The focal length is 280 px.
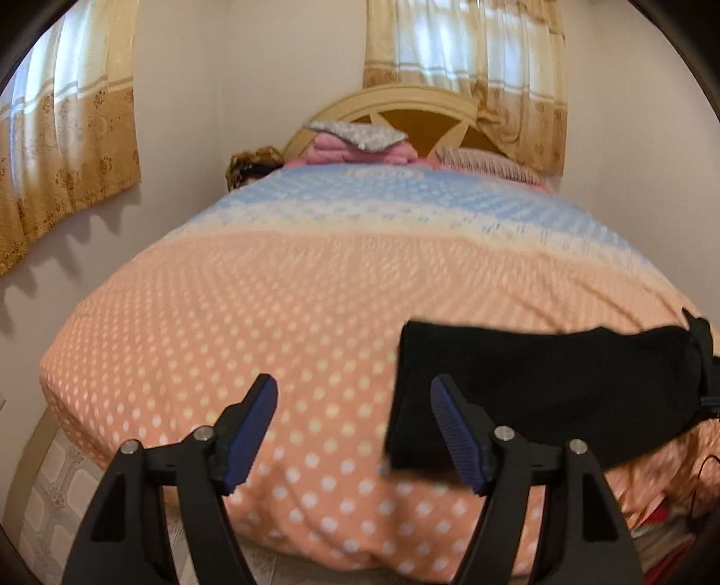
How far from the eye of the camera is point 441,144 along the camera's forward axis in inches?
60.27

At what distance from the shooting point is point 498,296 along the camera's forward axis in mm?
326

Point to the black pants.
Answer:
[549, 396]

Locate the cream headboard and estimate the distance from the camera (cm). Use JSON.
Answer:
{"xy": [405, 104], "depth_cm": 140.8}

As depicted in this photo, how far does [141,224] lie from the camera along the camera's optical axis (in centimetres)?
108.7

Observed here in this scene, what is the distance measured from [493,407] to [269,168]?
1.68m

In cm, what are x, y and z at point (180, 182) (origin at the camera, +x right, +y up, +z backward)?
(-103.3, 75.4, -130.7)

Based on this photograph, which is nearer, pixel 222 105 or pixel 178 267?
pixel 178 267

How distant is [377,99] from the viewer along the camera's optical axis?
141.5 centimetres

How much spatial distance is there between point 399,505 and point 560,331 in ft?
0.90

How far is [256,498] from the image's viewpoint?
0.14 m

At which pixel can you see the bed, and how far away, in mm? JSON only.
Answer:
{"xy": [270, 315], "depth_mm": 286}

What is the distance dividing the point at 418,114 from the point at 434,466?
1902 mm

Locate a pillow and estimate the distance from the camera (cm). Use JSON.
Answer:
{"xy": [486, 167], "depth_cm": 132.8}

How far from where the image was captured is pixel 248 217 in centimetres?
56.6

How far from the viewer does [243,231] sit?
493 millimetres

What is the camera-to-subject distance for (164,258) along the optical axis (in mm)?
411

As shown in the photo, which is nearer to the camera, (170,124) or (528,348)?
(528,348)

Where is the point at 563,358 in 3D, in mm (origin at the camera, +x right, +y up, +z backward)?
(189, -46, -191)

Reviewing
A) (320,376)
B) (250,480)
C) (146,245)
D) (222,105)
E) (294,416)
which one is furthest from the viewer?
(222,105)

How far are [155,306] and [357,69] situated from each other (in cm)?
191.0
